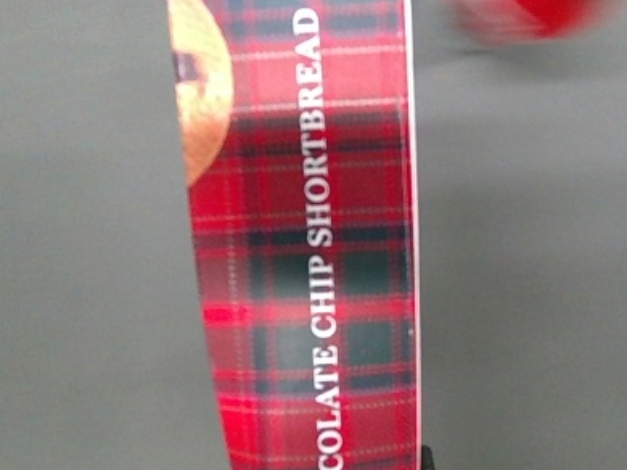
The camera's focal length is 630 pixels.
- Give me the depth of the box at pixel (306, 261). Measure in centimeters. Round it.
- It's roughly 10 cm from the lens.
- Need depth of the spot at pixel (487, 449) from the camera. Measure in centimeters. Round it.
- That's 41 cm.
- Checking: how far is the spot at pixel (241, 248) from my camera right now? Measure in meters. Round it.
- It's about 0.10 m away.
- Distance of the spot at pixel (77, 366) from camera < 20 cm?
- no
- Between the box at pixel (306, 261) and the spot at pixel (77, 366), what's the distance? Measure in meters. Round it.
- About 0.33 m, straight-line.
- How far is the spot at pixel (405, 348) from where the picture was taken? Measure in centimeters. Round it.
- Close to 10 cm.
